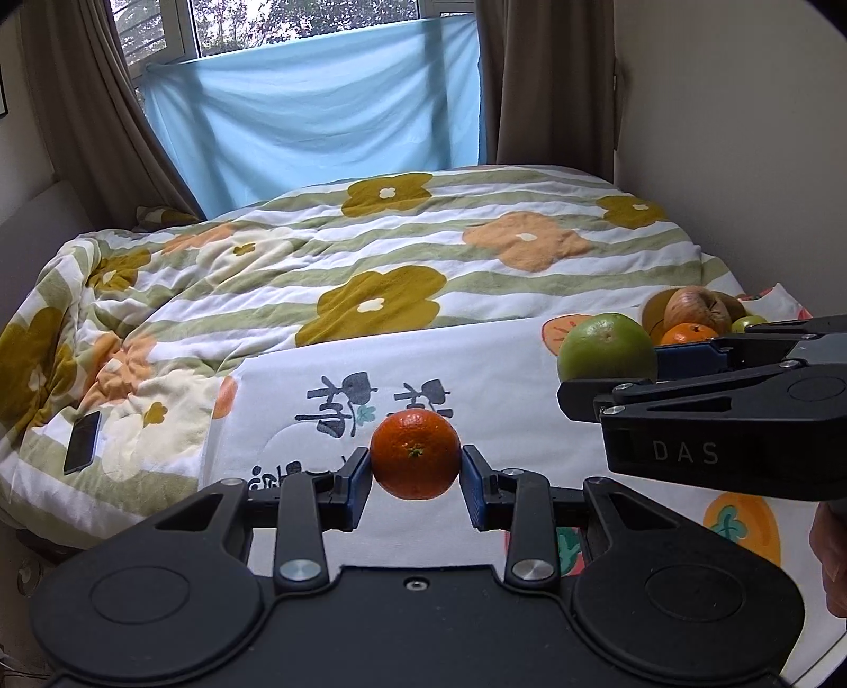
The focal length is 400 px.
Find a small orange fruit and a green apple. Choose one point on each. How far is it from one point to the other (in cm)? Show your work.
Small orange fruit: at (416, 450), depth ≈ 13.5 cm
Green apple: at (610, 345), depth ≈ 16.1 cm
Offset across the image ≈ 9.4 cm
Depth offset = 16.1 - 13.5 = 2.6 cm
Distance = √(offset across the image² + depth offset²) = √(9.4² + 2.6²) = 9.8 cm
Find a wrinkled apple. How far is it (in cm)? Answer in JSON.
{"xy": [692, 304], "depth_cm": 28.4}
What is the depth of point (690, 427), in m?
0.080
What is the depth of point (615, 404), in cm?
12.1
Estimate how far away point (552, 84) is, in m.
1.110
